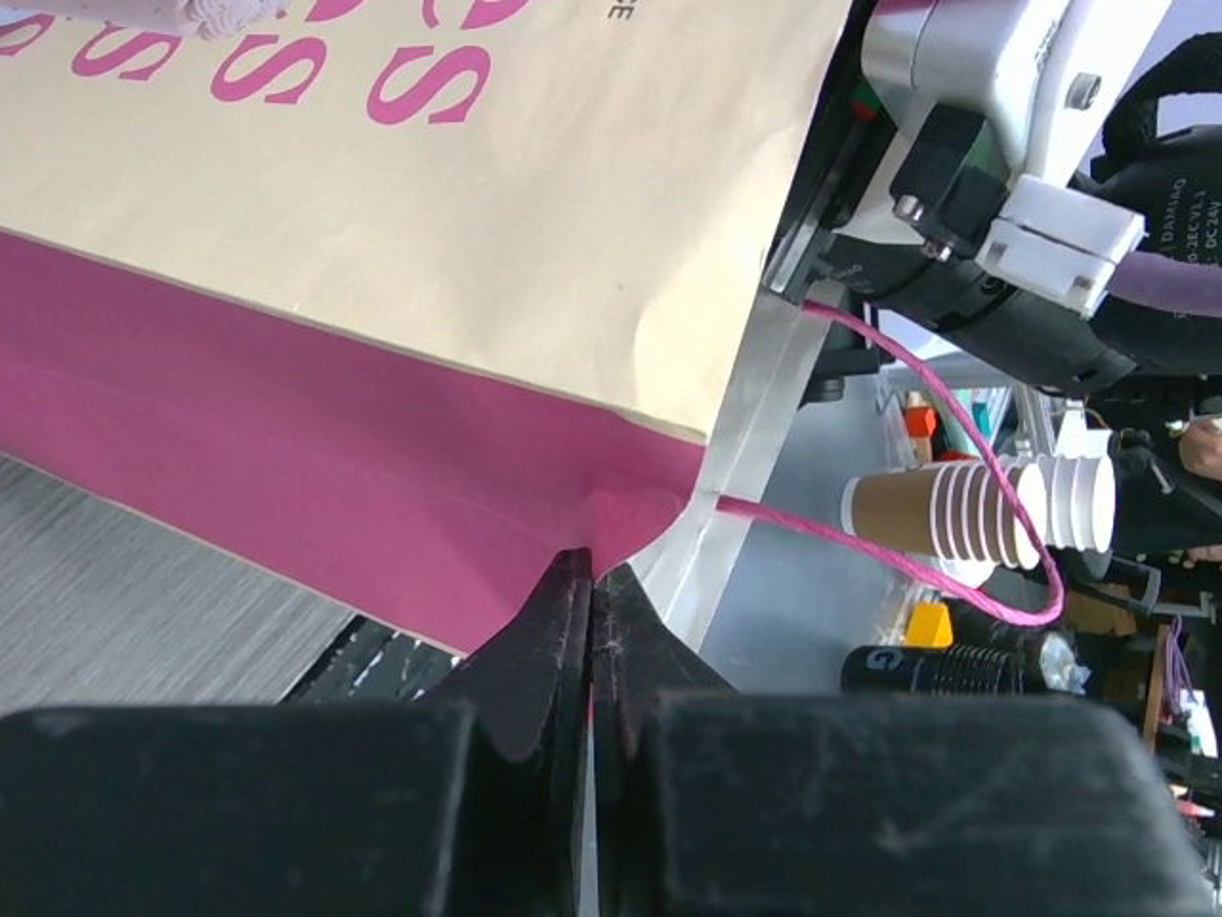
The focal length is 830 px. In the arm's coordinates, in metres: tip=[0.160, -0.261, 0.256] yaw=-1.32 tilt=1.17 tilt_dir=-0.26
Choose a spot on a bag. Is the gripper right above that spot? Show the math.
Bag: pixel (312, 276)
Where the gripper would land: (101, 534)
Gap right in the picture: about -0.045 m, after correcting for the viewing angle (in raw pixels, the point is right of the landing spot)
Gap up in the picture: about 0.047 m
Picture right, in the arm's axes = (cos(yaw), sin(yaw)) = (cos(-1.32), sin(-1.32)) = (0.248, -0.969)
Picture up, in the arm's axes = (-sin(yaw), cos(yaw)) = (0.969, 0.248)
Move = gap right * picture right + gap up * picture up = -0.045 * (0.248, -0.969) + 0.047 * (0.969, 0.248) = (0.034, 0.055) m
New position = tip + move = (0.160, -0.261) + (0.034, 0.055) = (0.194, -0.206) m
Length of the move = sqrt(0.034^2 + 0.055^2) = 0.065 m
Lined up (within 0.02 m)? 0.065 >= 0.02, so no
